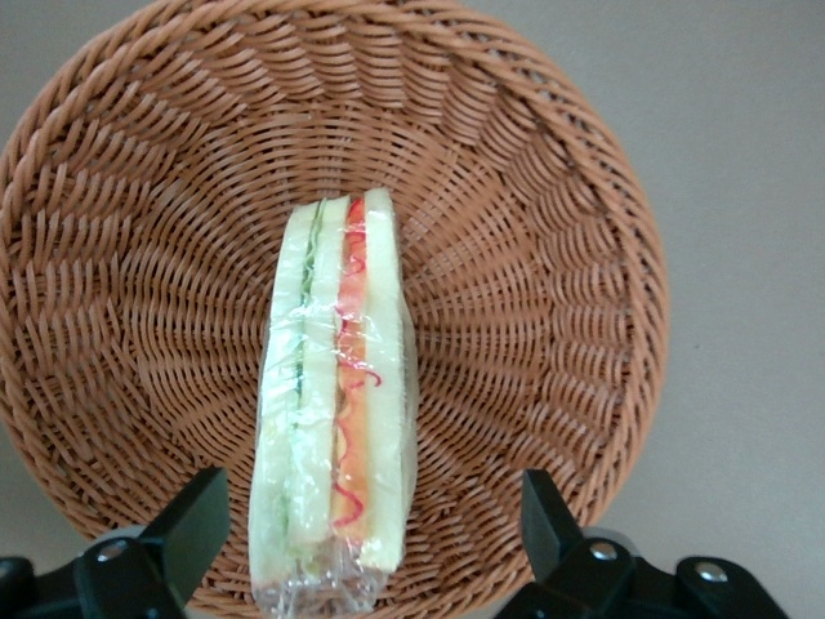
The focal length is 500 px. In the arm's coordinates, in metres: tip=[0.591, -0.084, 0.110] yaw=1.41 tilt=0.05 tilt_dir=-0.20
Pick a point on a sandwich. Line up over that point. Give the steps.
Sandwich: at (335, 400)
Going straight down, the gripper lands at: (378, 476)
Gap right in the image ≈ -0.015 m
Gap up in the image ≈ 0.021 m
Image right, in the arm's axes = (cos(yaw), sin(yaw)) = (cos(1.41), sin(1.41)) = (0.160, 0.987)
Image up, in the arm's axes = (-sin(yaw), cos(yaw)) = (-0.987, 0.160)
Move = gap right × image right + gap up × image up = -0.015 × (0.160, 0.987) + 0.021 × (-0.987, 0.160) = (-0.023, -0.011) m
Target = tip + move = (0.591, -0.084) + (-0.023, -0.011) = (0.568, -0.095) m
Distance to move = √((-0.023)² + (-0.011)²) = 0.025 m
Lined up before the move (within 0.02 m)? 0.025 ≥ 0.02, so no
